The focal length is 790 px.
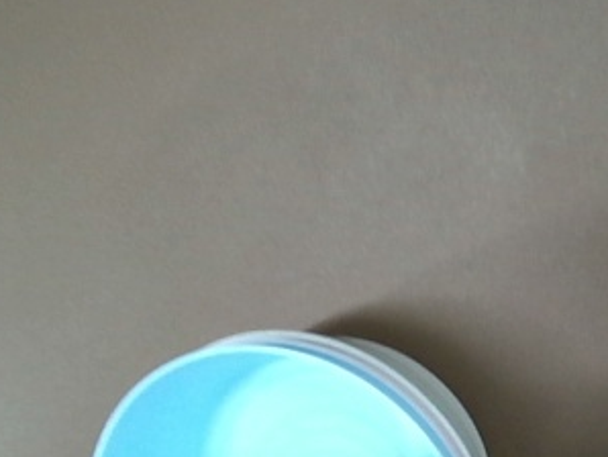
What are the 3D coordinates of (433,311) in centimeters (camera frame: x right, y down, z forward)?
(4.1, 2.6, 24.6)

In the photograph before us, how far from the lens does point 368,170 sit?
0.25m

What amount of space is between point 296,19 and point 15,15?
0.367 ft

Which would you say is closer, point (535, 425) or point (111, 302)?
point (535, 425)

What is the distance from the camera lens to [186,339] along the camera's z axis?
0.29 m

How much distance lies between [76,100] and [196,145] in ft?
0.17

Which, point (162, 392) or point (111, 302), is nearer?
point (162, 392)

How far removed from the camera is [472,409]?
0.795 ft

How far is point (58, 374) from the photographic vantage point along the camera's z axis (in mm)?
313

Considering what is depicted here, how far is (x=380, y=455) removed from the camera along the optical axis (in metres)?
0.24

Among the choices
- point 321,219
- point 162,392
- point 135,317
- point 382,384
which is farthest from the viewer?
point 135,317

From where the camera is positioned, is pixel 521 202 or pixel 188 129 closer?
pixel 521 202

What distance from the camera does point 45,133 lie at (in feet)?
1.01

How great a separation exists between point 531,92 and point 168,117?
0.12 metres

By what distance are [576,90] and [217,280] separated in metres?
0.13

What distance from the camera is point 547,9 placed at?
0.744ft

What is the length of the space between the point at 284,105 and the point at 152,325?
94mm

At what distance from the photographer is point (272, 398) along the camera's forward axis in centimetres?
25.1

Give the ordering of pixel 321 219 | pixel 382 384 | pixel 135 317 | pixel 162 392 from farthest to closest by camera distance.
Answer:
1. pixel 135 317
2. pixel 321 219
3. pixel 162 392
4. pixel 382 384

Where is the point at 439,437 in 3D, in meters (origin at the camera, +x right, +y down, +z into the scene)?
(0.035, 0.055, 0.200)

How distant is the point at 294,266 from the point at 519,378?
83mm

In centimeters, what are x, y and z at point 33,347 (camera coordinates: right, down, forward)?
(-10.4, 4.7, 31.7)

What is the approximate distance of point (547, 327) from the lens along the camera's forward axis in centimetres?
23.1
